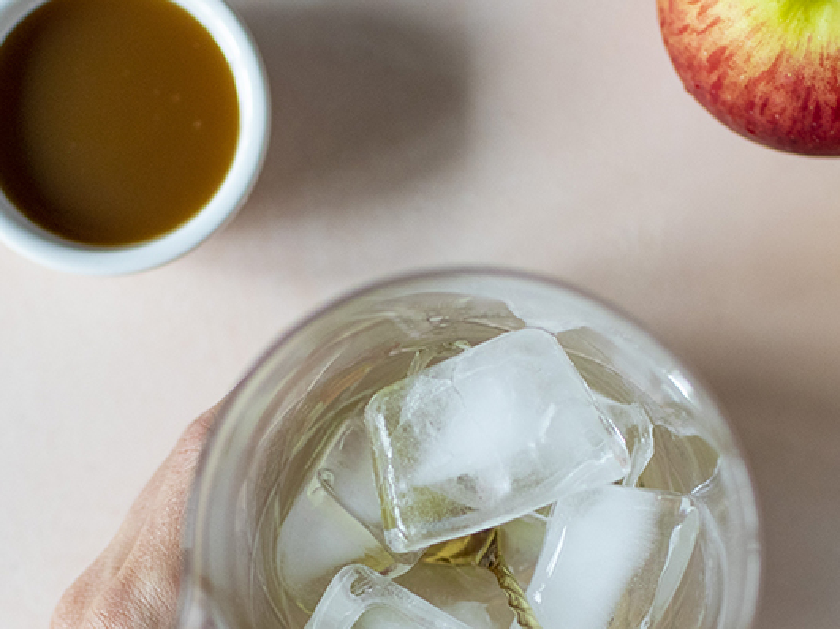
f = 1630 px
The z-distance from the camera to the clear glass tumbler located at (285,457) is 28.7 cm.
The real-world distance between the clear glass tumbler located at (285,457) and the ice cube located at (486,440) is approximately 3.7 cm.
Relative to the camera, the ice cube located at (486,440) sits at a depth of 27.6 cm.
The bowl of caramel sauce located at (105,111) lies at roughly 32.3 cm from the camera.
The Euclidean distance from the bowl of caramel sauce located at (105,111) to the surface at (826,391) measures 15.6 cm.
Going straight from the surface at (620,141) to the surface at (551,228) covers 2.3 cm.
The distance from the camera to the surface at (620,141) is 33.7 cm.
